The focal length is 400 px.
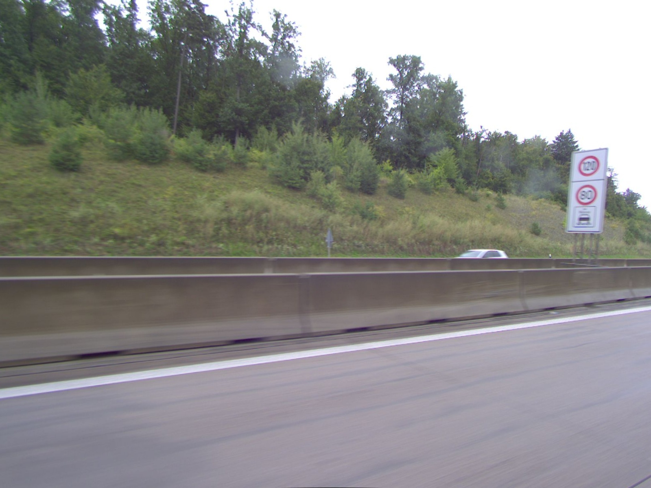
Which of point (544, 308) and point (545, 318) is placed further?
point (544, 308)

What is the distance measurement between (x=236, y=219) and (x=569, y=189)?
2357cm

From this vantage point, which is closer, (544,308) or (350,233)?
(544,308)

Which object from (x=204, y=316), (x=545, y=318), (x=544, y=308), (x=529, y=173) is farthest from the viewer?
(x=529, y=173)

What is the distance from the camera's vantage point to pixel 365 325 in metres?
7.36

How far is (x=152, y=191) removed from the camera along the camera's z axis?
3228 cm

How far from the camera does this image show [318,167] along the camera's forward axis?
4316 centimetres

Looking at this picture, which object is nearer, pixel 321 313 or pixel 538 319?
pixel 321 313

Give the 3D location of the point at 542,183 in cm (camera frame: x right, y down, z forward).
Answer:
(824, -221, 1506)

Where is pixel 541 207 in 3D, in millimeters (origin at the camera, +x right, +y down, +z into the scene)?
(8259, -1337, 15126)

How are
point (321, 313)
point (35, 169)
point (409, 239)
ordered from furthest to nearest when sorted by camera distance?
point (409, 239), point (35, 169), point (321, 313)

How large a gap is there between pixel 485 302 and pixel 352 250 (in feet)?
85.1

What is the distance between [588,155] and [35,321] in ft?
54.0

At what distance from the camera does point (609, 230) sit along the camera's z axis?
13842 millimetres

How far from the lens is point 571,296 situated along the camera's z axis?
11.1 meters

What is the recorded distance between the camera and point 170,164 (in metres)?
37.1

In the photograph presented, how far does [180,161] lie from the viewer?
1510 inches

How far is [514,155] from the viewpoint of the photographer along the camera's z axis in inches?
613

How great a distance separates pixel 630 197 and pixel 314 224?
2496 cm

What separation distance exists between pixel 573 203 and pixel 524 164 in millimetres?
2225

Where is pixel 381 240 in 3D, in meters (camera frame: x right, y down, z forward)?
(5.25, -0.26, 37.71)

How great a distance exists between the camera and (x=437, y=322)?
8119mm

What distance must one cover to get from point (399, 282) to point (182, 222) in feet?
82.8
